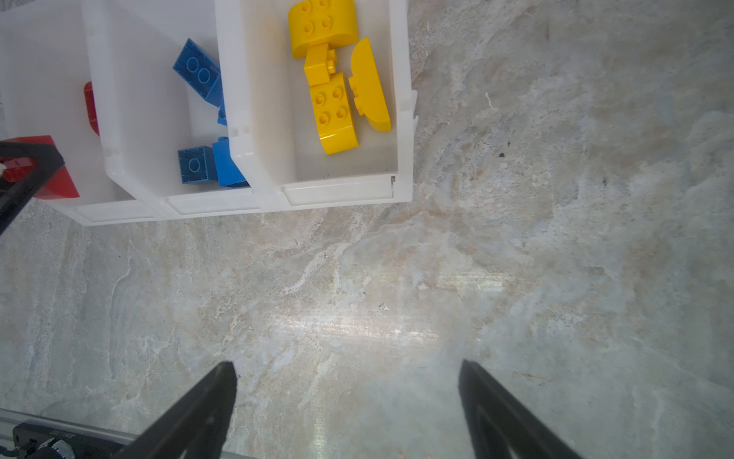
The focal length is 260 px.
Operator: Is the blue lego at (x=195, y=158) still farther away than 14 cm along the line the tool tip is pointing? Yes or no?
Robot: yes
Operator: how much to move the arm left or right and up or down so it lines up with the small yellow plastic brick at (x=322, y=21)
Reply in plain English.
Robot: Adjust 1.9 cm left and 13.7 cm up.
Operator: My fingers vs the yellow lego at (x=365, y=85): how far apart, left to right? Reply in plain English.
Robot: Estimate: 1.6 cm right.
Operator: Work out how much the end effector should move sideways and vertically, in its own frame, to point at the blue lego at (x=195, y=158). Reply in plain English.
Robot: Move 15.2 cm left and 3.1 cm up.
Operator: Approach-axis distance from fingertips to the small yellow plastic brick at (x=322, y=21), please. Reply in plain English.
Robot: Something like 20.6 cm.
